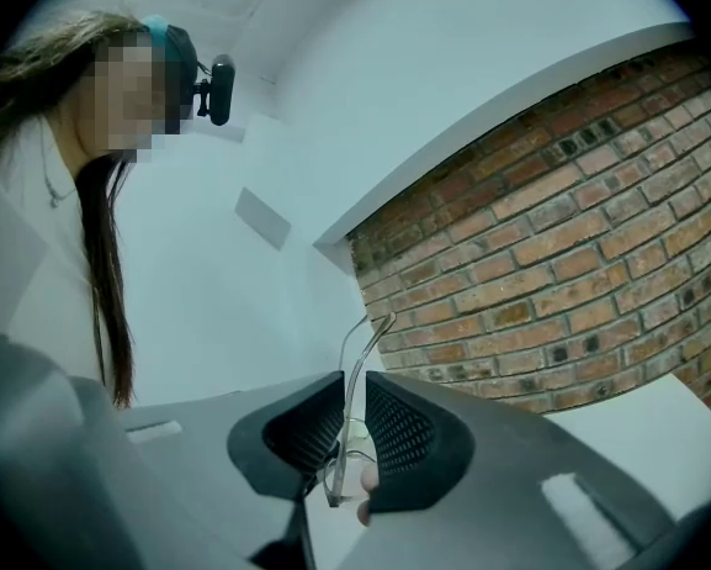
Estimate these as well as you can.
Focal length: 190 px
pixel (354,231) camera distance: 69.8 cm
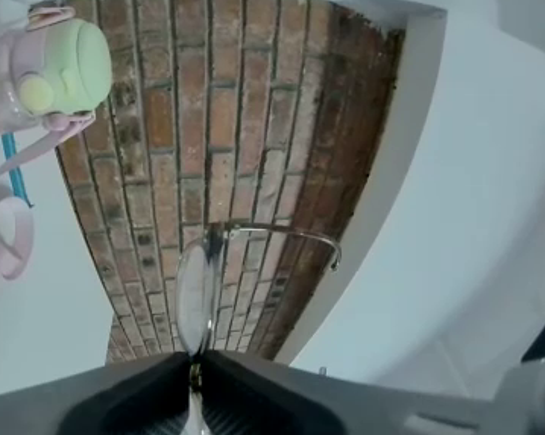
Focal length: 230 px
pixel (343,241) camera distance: 66.8 cm
